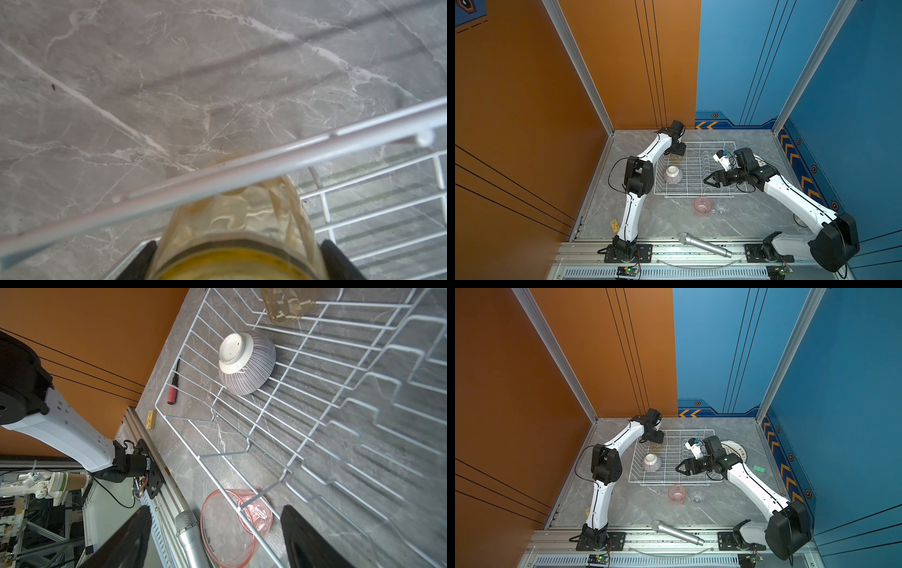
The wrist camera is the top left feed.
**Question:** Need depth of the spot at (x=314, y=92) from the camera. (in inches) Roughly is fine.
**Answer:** 6 in

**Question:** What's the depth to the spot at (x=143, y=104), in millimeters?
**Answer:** 169 mm

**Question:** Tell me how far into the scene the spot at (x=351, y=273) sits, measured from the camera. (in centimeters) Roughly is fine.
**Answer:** 7 cm

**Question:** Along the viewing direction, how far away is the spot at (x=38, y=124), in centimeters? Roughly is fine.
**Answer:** 18 cm

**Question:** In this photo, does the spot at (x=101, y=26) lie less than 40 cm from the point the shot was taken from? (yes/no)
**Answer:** Yes

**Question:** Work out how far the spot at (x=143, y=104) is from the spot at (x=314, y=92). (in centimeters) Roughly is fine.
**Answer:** 14 cm

